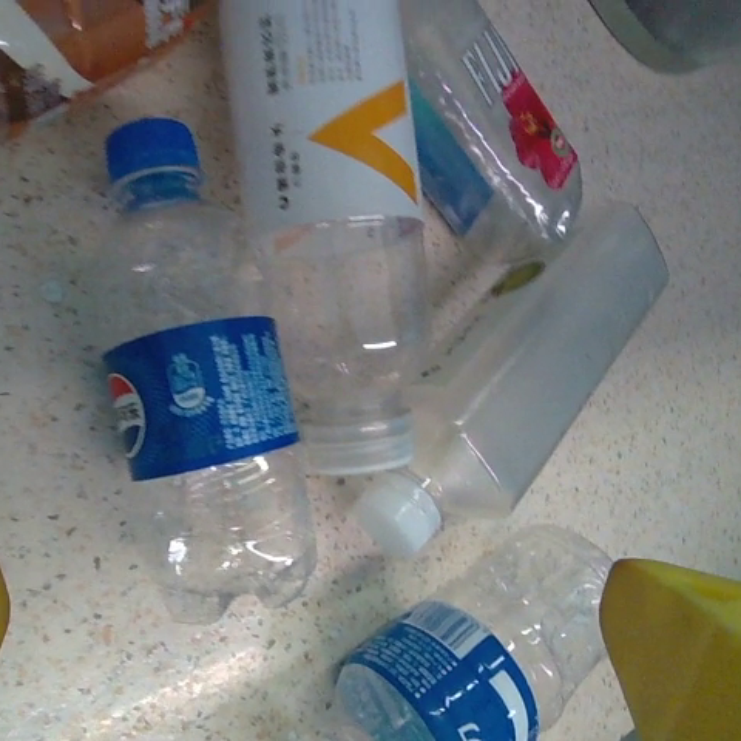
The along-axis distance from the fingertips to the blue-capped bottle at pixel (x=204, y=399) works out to 8.0 cm.
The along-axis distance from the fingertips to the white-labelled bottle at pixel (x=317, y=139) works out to 13.8 cm.
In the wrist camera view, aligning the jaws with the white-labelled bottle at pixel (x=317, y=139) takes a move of 0.4 cm to the right and 5.1 cm up.
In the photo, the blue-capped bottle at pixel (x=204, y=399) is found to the left of the gripper.
